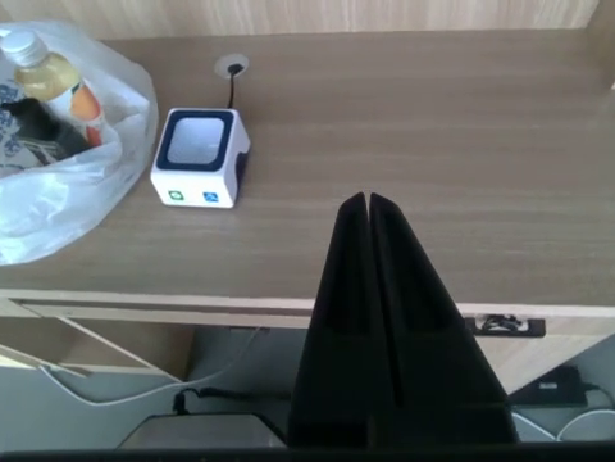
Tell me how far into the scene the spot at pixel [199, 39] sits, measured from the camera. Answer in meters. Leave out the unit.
0.730
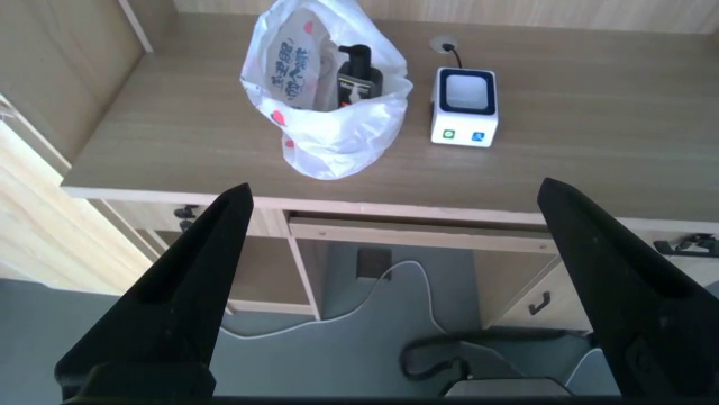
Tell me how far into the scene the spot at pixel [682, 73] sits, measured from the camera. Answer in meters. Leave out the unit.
0.710
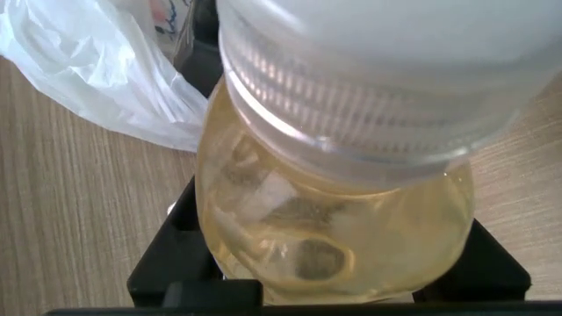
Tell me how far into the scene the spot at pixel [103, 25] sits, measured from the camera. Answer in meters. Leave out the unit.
0.177
